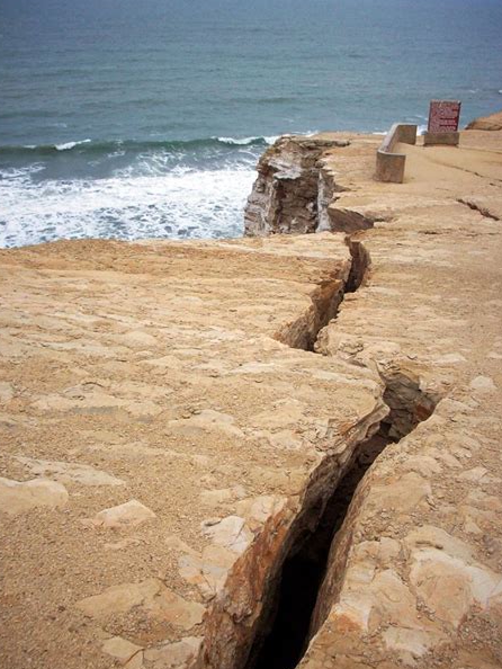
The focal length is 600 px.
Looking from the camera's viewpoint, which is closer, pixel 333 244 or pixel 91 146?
pixel 333 244

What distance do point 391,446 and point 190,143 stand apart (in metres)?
24.5

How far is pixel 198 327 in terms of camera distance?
4.63m

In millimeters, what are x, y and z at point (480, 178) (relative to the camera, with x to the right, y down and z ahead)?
(3724, -2536, 9649)

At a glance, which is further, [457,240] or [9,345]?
[457,240]

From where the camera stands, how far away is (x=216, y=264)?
614 cm

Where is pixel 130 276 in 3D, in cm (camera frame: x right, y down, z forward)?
(-117, -56, 574)

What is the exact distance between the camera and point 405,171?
1006cm

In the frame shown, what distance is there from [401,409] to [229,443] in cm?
151

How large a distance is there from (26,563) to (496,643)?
1.92 m

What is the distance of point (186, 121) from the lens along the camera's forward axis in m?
30.3

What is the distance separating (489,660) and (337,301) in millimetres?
3965

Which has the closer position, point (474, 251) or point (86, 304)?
point (86, 304)

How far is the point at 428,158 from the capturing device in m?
11.2

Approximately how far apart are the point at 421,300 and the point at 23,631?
4.17 metres

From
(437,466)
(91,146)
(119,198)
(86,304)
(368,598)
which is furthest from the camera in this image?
(91,146)

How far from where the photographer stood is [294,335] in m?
4.87

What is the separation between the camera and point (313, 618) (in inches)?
122

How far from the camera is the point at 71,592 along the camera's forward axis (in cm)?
238

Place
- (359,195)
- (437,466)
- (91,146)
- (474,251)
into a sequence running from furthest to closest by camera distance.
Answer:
(91,146), (359,195), (474,251), (437,466)

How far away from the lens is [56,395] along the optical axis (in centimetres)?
362

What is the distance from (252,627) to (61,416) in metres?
1.56

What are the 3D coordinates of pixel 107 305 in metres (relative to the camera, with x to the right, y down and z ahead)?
(-1.19, -0.24, 4.94)
